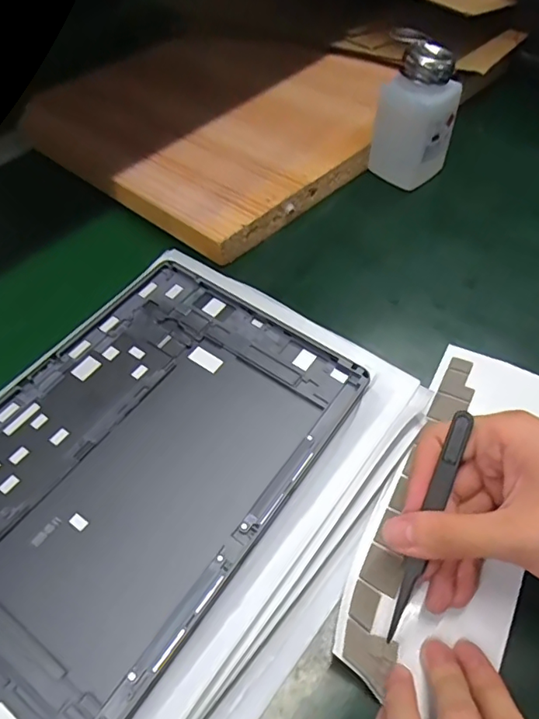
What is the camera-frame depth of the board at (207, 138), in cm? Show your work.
Edges: (26, 109), (362, 171)
True span parallel to the image plane ≈ 36.1 cm
Span in the image = √((362 − 26)² + (171 − 109)²) = 342 px
Focal length ≈ 520 px
Distance = focal length × true span / span in the image = 520 × 36.1 / 342 = 54.9 cm
